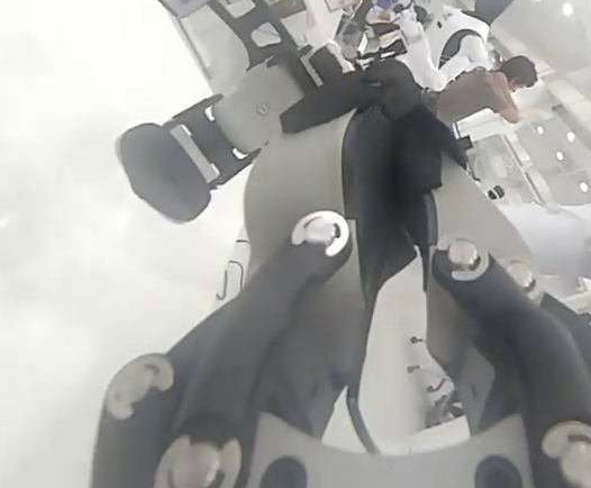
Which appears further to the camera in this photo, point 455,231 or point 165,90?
point 165,90

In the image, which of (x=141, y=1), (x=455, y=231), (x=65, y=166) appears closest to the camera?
(x=455, y=231)

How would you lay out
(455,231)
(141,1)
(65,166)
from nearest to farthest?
(455,231)
(65,166)
(141,1)

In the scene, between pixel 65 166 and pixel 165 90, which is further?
pixel 165 90

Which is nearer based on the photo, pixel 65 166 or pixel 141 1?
pixel 65 166

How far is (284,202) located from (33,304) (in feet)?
1.348

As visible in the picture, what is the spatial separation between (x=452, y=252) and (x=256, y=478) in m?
0.044

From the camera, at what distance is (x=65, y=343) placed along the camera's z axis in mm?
492

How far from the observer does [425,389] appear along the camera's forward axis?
4354 millimetres

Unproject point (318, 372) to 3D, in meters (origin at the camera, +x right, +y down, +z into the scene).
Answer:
(0.005, 0.021, 0.098)

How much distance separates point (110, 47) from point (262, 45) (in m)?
0.330

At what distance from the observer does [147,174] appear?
28.7 cm

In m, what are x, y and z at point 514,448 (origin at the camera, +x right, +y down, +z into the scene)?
(0.029, 0.026, 0.068)

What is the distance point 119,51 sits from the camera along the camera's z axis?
2.130 ft

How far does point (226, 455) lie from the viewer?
72 mm

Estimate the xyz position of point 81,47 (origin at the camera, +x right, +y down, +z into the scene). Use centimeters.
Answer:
(-23.3, -22.5, 58.7)

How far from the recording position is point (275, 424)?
0.079 m

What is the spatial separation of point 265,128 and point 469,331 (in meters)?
0.248

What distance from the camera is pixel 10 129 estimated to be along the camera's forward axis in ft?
1.595

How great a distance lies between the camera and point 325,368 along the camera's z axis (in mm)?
100

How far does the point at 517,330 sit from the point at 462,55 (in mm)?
2605

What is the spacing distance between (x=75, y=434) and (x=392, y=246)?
428 mm

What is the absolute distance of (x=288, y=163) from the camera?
119 mm
